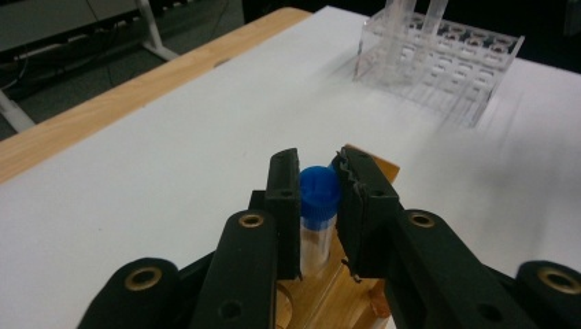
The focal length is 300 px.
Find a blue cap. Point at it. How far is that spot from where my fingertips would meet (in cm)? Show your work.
Where the fingertips would meet: at (315, 184), depth ~ 11.4 cm
Blue cap: at (319, 181), depth ~ 9.5 cm
Ahead = object depth - fingertip depth = 9.5 - 11.4 = -1.9 cm
Right of the fingertips ~ 0.0 cm
Down from the fingertips ~ -0.2 cm
Straight-line distance = sqrt(ahead**2 + right**2 + down**2) = sqrt((-1.9)**2 + 0.0**2 + (-0.2)**2) = 1.9 cm
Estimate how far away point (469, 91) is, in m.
0.314
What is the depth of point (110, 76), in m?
1.502
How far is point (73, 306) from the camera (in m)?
0.198
